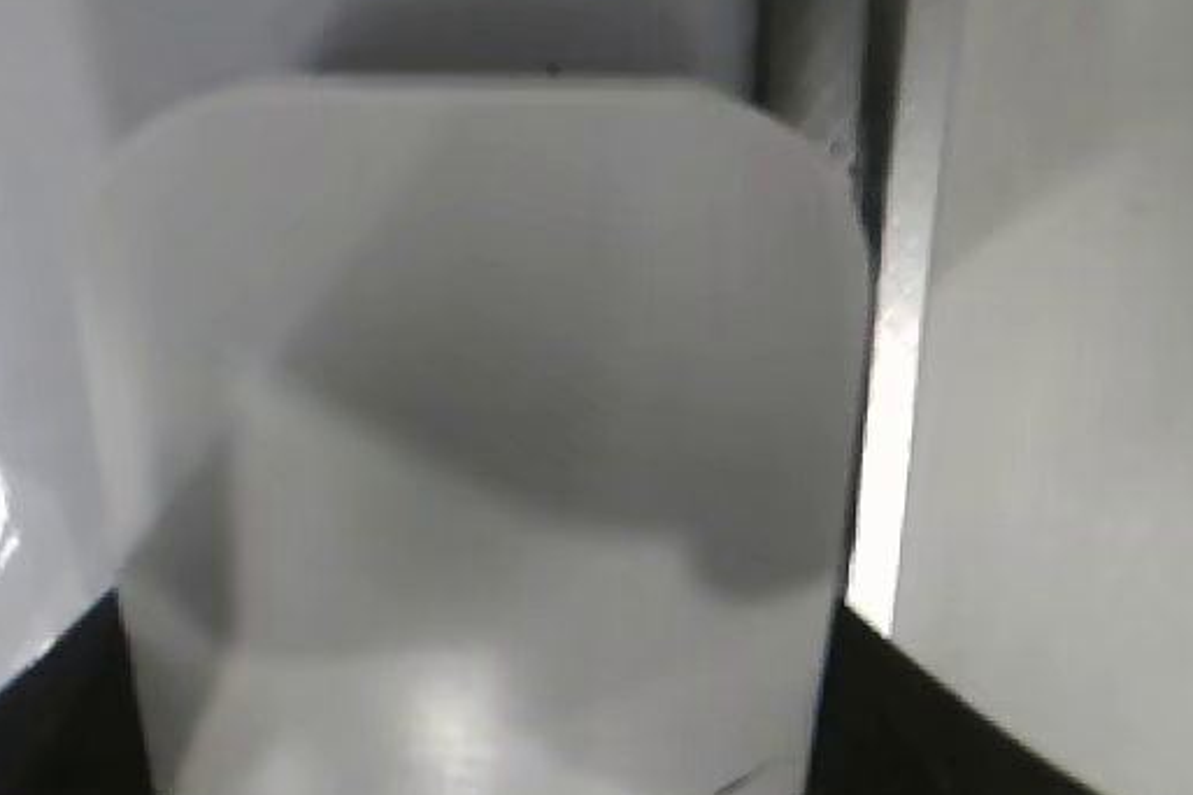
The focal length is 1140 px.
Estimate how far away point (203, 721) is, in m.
0.105
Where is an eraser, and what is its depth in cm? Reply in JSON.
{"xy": [482, 526], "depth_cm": 9.6}
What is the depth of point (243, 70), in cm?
11.4
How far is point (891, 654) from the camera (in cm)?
9.8
